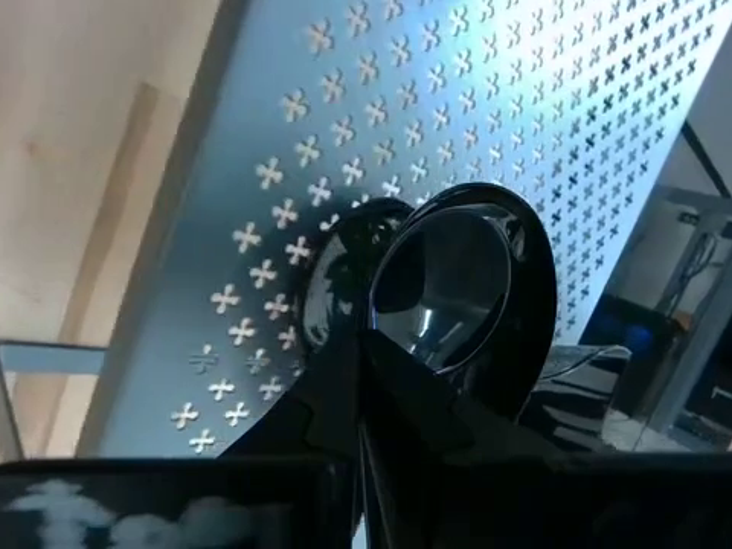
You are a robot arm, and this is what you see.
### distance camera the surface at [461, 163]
Close to 0.157 meters.

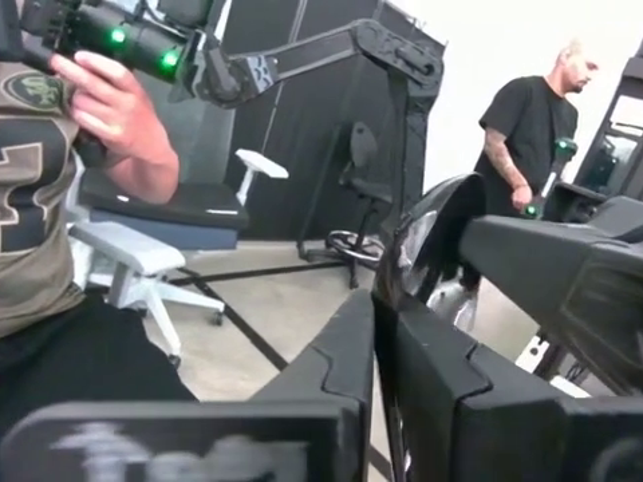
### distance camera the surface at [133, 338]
Close to 0.692 meters.

